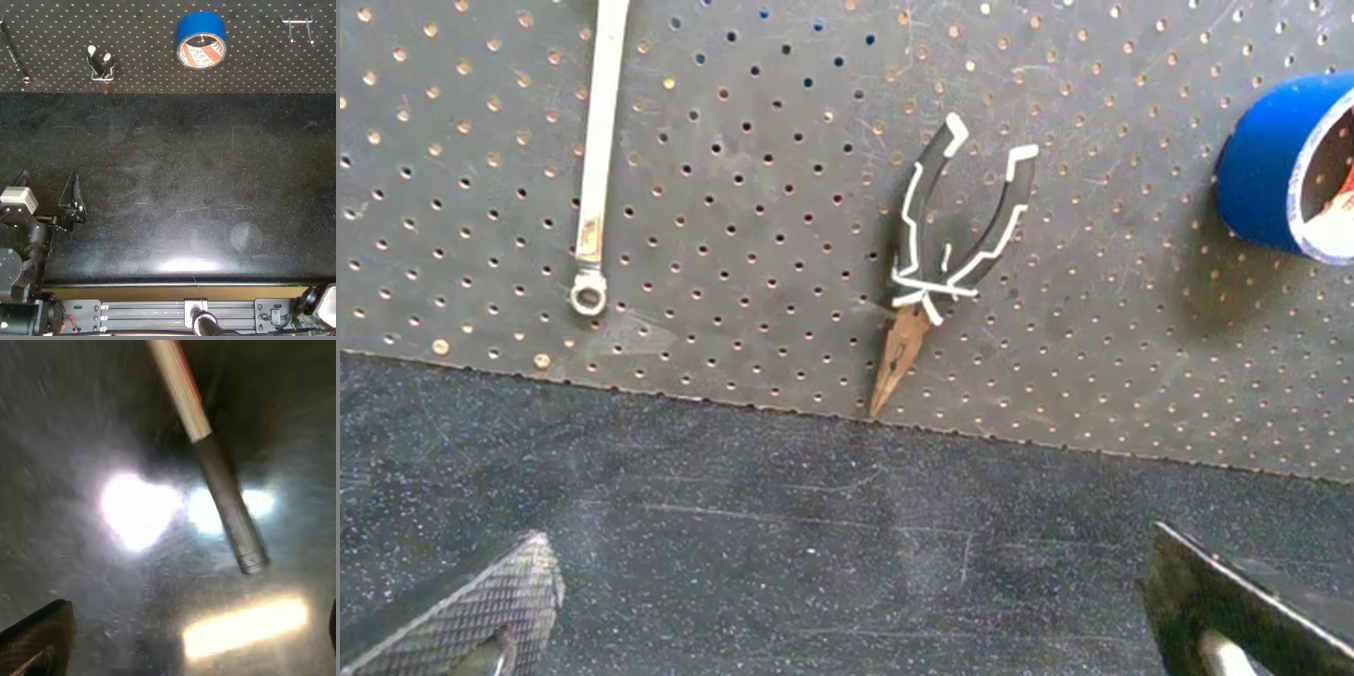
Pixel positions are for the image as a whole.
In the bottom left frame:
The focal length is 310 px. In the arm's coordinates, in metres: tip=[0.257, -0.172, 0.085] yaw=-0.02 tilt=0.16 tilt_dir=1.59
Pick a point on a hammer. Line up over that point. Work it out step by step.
Hammer: at (221, 508)
Going straight down, the gripper lands at: (206, 519)
Error right in the picture ≈ 0.008 m
Error up in the picture ≈ 0.007 m
Picture right, in the arm's axes = (cos(yaw), sin(yaw)) = (cos(-0.02), sin(-0.02)) = (1.000, -0.020)
Picture up, in the arm's axes = (-sin(yaw), cos(yaw)) = (0.020, 1.000)
Move = error right × picture right + error up × picture up = 0.008 × (1.000, -0.020) + 0.007 × (0.020, 1.000) = (0.008, 0.007) m
Target = tip + move = (0.257, -0.172) + (0.008, 0.007) = (0.265, -0.165) m
Length of the move = √(0.008² + 0.007²) = 0.011 m
Lined up before the move (within 0.02 m)? 0.011 < 0.02, so yes
